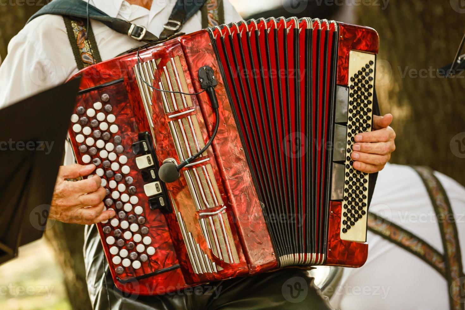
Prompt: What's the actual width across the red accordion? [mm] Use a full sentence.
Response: Side to side, the width of the red accordion is about 486 millimetres.

